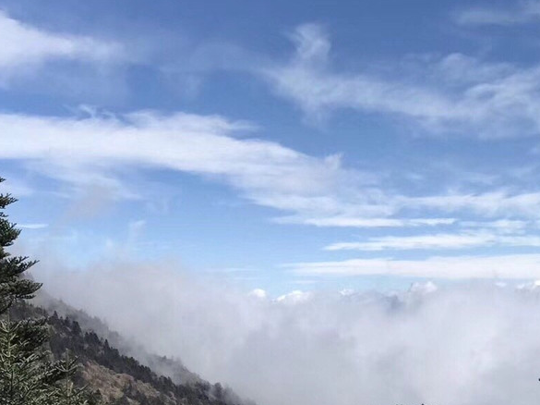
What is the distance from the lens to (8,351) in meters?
12.4

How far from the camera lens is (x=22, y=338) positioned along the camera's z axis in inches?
751

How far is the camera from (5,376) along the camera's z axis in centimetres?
1182

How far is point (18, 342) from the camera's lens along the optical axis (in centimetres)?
1727

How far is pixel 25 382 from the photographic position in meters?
11.9

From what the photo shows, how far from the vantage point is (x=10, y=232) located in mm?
21039

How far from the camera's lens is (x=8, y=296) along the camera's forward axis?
68.5 feet

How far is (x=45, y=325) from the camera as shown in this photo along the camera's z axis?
842 inches

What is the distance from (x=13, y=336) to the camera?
14.7m
